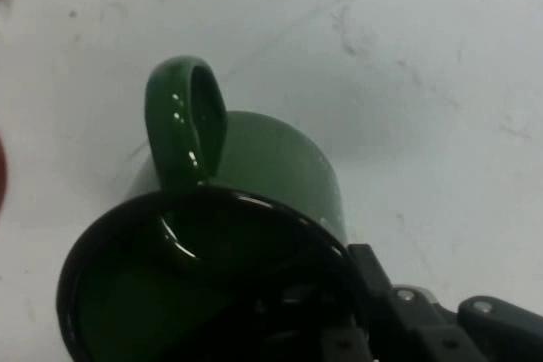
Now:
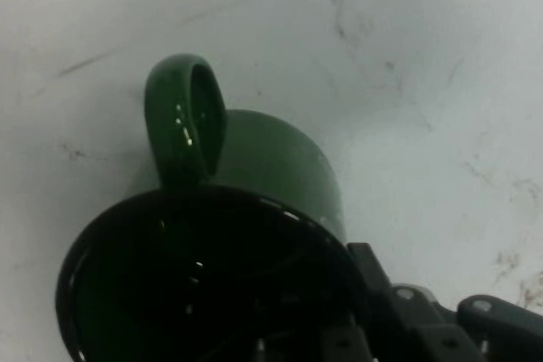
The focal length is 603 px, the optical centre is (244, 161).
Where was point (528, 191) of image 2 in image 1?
out of view
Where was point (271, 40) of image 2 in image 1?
[292, 75]
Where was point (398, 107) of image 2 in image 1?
[421, 96]
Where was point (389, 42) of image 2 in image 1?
[393, 45]
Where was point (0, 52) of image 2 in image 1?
[76, 156]
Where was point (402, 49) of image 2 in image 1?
[406, 47]
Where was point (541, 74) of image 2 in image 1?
[536, 28]
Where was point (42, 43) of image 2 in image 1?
[108, 138]
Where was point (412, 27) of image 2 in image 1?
[408, 26]
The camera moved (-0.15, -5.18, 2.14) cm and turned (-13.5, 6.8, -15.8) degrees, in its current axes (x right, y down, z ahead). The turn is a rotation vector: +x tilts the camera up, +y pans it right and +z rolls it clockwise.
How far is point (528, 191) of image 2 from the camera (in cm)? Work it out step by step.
In image 1: out of view, so can't triangulate
Estimated depth ≈ 24.9 cm
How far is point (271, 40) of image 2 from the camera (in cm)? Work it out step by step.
In image 1: (292, 75)
Lens distortion: small
Corrected for the turn = (292, 75) rotated by (13.5, -6.8, 15.8) degrees = (265, -68)
Shift in y = -68 − 40 = -108 px
Pixels from centre = -68 − 161 = -229 px
Depth = (focal length × move down − pixels from centre × move ahead) ÷ shift = (603 × (-5.18) − (-229) × 2.14) ÷ (-108) = (-3123.54 − (-490.06)) ÷ (-108) = -2633.48 ÷ (-108) = 24.4 cm
